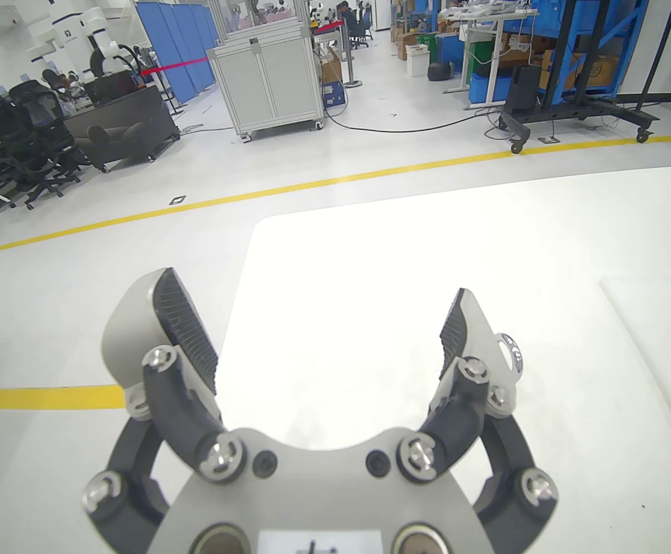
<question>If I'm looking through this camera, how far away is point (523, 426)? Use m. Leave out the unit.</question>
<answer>0.22</answer>
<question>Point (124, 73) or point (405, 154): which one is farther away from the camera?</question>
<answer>point (124, 73)</answer>
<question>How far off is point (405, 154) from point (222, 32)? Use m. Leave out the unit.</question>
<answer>1.95</answer>
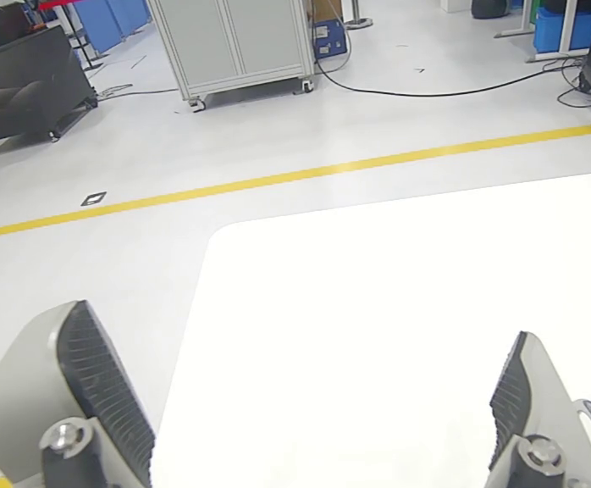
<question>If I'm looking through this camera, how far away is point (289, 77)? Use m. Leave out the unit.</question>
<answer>3.00</answer>
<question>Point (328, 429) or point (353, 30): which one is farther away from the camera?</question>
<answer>point (353, 30)</answer>
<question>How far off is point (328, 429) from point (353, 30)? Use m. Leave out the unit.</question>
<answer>4.41</answer>
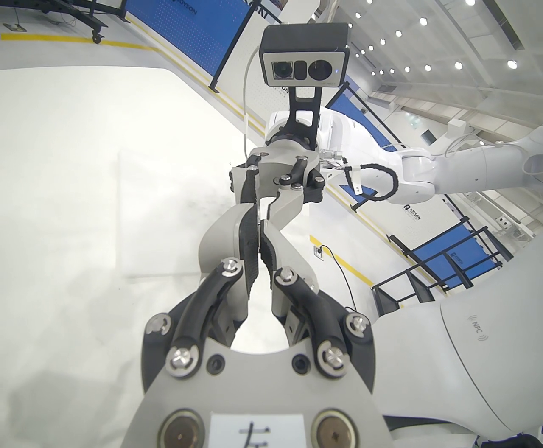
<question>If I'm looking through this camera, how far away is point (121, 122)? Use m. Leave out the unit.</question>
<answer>0.33</answer>
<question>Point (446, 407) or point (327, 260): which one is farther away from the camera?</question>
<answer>point (327, 260)</answer>
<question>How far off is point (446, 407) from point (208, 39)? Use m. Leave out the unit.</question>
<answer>3.64</answer>
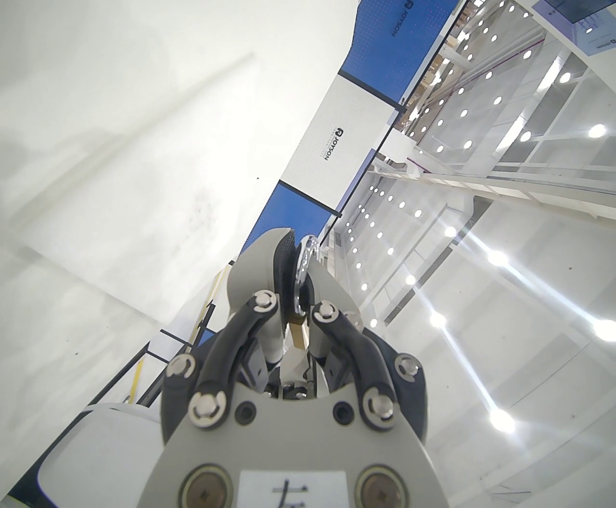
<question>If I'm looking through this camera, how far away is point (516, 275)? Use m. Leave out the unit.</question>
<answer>7.06</answer>
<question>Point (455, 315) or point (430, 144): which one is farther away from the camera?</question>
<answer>point (430, 144)</answer>
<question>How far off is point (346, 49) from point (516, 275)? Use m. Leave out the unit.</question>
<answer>9.60</answer>
